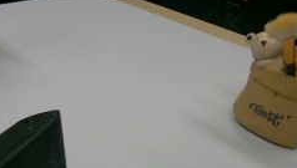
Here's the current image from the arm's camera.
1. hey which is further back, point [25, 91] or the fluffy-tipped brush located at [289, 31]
point [25, 91]
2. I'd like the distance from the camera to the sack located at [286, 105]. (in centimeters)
22.9 centimeters
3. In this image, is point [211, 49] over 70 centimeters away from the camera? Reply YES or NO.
NO
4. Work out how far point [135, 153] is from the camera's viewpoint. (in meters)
0.242 meters
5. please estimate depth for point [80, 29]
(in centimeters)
48.9 centimeters
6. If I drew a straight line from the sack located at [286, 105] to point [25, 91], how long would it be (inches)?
11.0 inches
